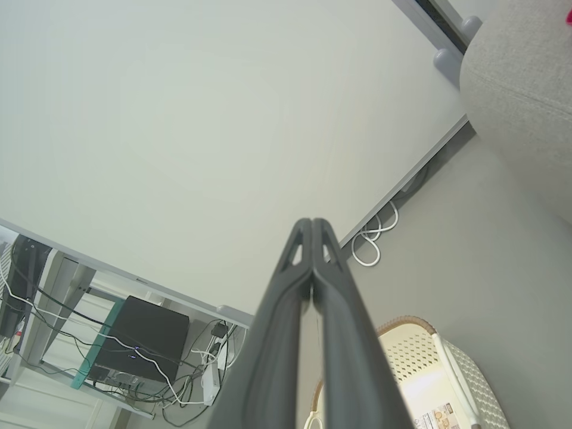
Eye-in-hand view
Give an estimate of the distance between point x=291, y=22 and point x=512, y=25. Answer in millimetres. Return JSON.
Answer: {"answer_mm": 406}
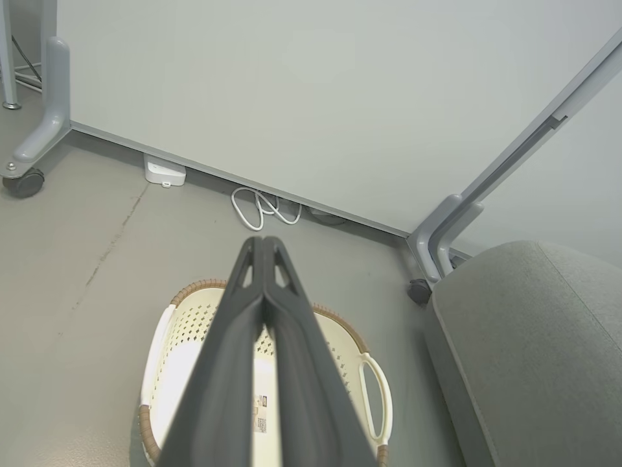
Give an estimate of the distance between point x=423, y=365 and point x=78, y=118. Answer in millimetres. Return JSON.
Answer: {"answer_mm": 923}
